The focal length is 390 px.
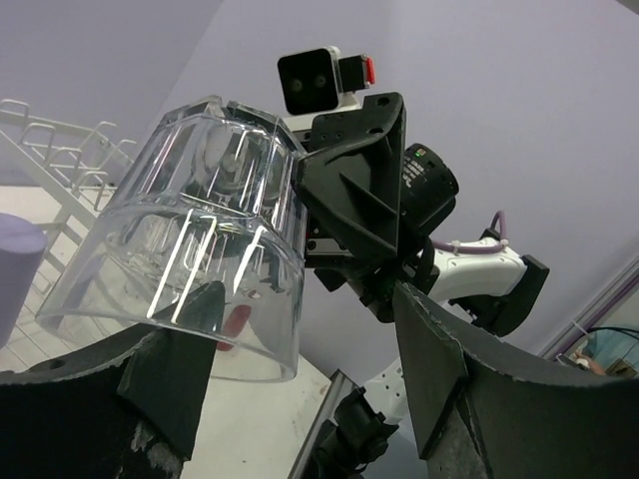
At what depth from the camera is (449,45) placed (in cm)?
78.8

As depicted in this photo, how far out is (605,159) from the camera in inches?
29.12

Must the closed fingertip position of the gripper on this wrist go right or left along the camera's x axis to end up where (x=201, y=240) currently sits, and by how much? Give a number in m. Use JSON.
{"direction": "left", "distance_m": 0.026}

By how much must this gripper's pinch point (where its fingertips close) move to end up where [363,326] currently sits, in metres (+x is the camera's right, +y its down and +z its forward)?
(0.096, 0.169, 0.751)

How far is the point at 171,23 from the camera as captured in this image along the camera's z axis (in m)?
0.809

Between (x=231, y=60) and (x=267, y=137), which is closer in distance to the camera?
(x=267, y=137)

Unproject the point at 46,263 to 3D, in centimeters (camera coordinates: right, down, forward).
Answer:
(-43.5, 3.3, 59.9)

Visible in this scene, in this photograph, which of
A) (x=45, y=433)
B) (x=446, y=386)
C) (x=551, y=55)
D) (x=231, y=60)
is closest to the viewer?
(x=45, y=433)

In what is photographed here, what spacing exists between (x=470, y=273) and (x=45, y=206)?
75.9cm

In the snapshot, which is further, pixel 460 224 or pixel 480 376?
pixel 460 224

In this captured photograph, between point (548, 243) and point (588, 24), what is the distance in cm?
41.9

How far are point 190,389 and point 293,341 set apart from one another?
33 millimetres

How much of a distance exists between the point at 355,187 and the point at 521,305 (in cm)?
39.8

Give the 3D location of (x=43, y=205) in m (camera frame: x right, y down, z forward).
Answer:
(-0.532, -0.071, 0.725)

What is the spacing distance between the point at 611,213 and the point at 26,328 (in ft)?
3.236

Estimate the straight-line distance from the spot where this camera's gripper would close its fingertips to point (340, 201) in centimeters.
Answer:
4.8

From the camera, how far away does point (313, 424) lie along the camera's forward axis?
70.6 cm

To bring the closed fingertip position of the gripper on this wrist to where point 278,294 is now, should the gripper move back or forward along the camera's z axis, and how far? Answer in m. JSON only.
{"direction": "back", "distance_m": 0.031}

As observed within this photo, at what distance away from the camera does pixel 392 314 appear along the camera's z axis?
34.0 cm

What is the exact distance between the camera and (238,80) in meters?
0.910

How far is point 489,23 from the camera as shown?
76.6 centimetres

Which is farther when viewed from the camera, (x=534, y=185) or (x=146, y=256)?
(x=534, y=185)

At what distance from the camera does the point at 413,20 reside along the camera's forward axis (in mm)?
801

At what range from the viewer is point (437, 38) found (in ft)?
2.601

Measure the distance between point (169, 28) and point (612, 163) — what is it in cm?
93.2

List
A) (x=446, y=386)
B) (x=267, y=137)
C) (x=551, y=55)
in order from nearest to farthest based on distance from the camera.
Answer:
1. (x=446, y=386)
2. (x=267, y=137)
3. (x=551, y=55)

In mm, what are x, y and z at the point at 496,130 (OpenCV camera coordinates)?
(345, -228, 782)
